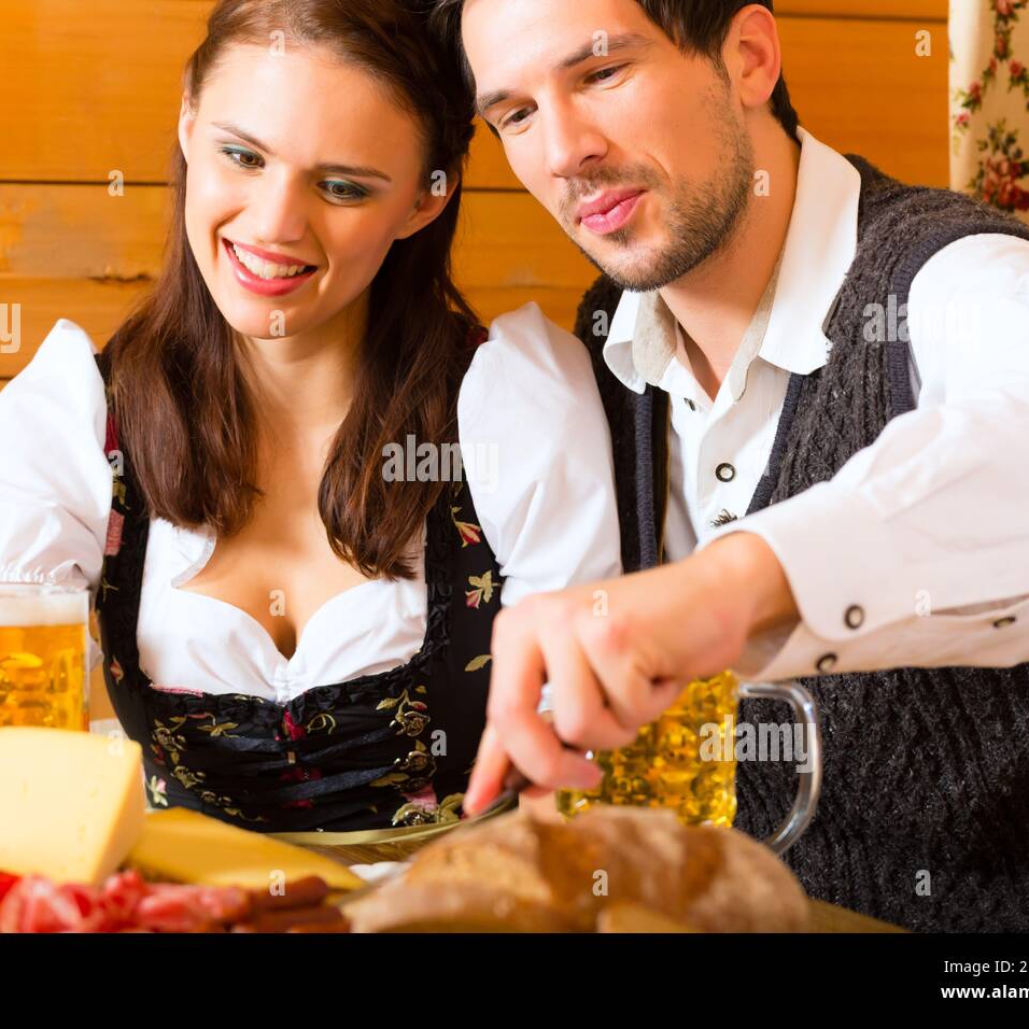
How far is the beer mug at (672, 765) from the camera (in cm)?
70.7
